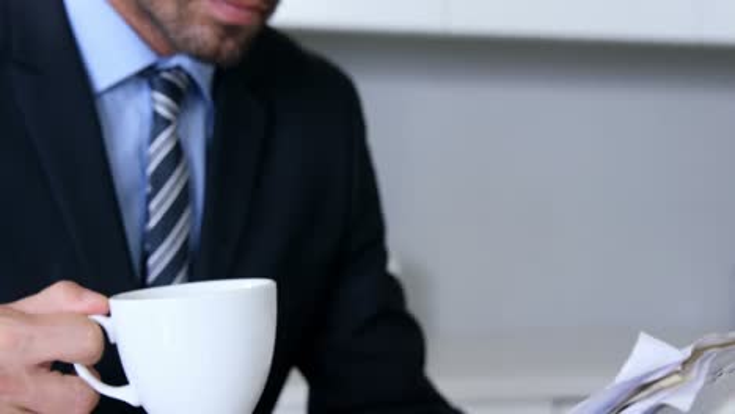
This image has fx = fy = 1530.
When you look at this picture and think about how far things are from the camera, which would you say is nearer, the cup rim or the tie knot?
Of the cup rim and the tie knot, the lower depth value goes to the cup rim.
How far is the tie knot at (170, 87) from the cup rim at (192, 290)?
The distance of the tie knot at (170, 87) from the cup rim at (192, 290) is about 43.7 cm.
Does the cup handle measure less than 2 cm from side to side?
no
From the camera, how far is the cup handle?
In this image, the depth of the cup handle is roughly 92.8 cm.
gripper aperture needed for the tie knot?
The breadth of the tie knot is about 3.5 cm.
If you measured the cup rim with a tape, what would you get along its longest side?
The length of the cup rim is about 10.3 cm.
